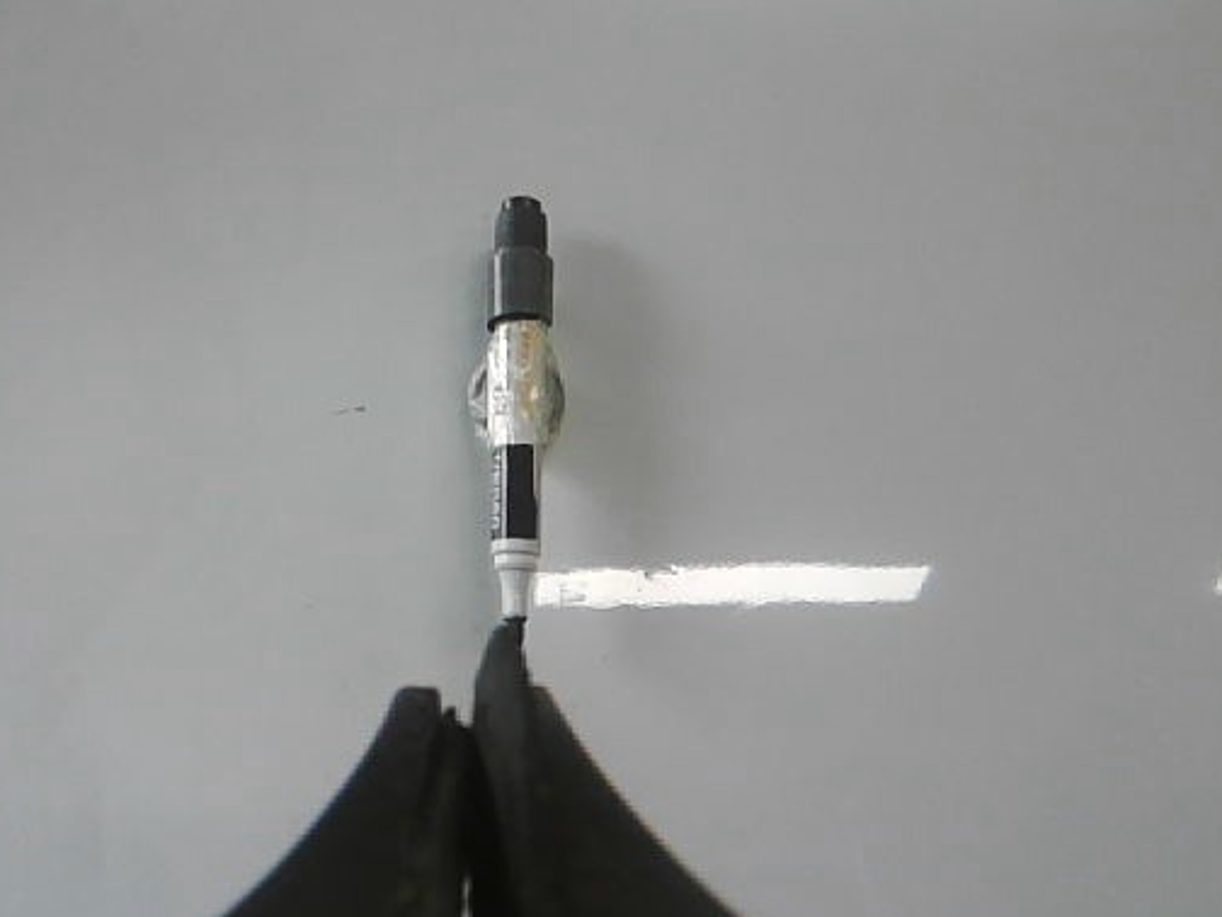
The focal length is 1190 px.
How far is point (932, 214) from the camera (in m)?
0.381
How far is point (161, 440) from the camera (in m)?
0.371
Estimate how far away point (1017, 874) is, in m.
0.347
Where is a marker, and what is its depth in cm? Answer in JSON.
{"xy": [515, 389], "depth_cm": 34.8}
